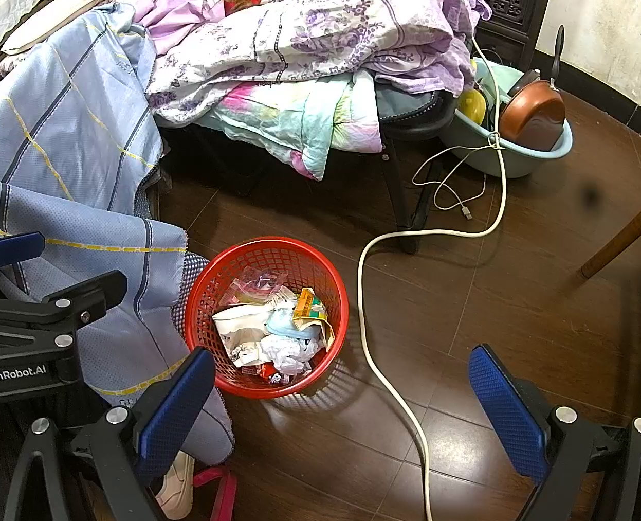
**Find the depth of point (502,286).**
Approx. 53.4 cm

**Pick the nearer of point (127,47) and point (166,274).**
Point (166,274)

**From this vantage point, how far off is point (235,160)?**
Approx. 71.5 cm

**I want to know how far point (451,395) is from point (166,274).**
Approx. 45.9 cm

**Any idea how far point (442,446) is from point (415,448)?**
Approx. 4.5 cm

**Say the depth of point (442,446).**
Approx. 42.2 cm

